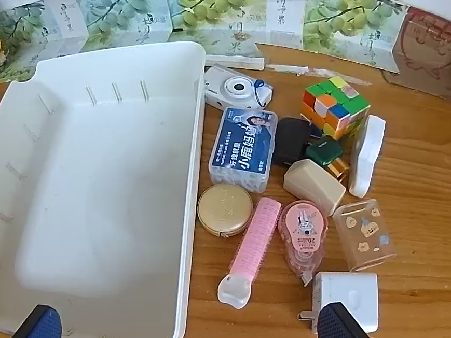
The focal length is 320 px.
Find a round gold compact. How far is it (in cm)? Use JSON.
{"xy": [223, 209], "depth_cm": 30.6}
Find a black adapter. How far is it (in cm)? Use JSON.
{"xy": [292, 141], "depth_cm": 31.9}
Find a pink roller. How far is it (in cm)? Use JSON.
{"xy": [250, 247], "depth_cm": 27.6}
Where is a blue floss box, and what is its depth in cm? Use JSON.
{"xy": [243, 151], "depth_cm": 30.8}
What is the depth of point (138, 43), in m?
0.459
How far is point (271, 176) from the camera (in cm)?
33.1
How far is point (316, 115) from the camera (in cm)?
31.8
